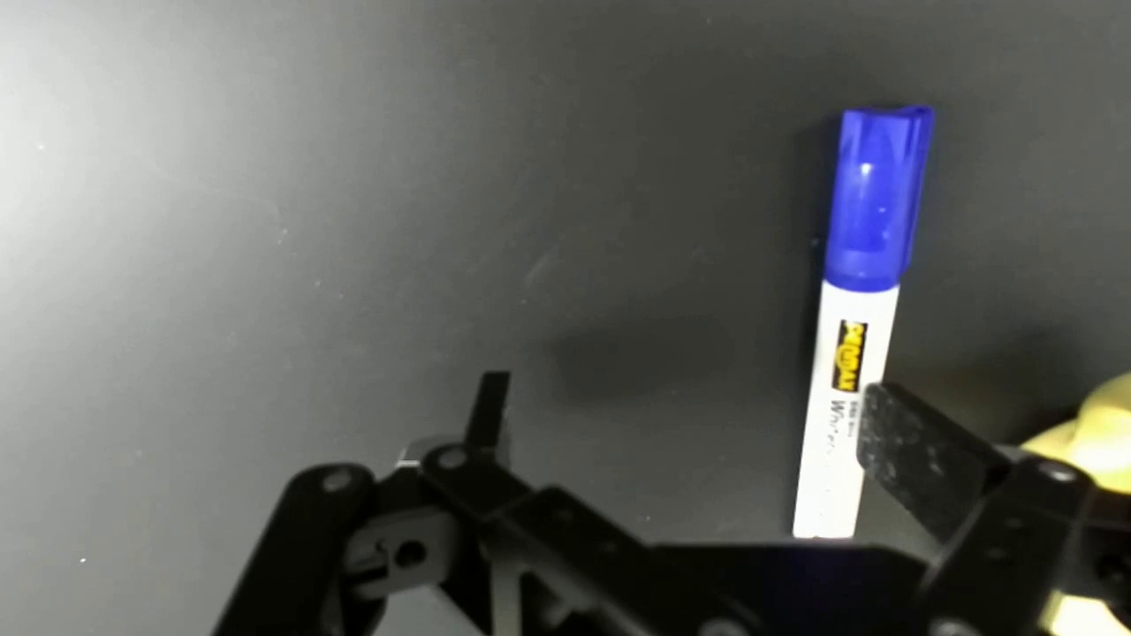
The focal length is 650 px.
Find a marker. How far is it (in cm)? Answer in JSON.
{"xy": [885, 135], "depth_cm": 12.9}
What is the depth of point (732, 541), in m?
0.198
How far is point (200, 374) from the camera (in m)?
0.174
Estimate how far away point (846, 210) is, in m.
0.138
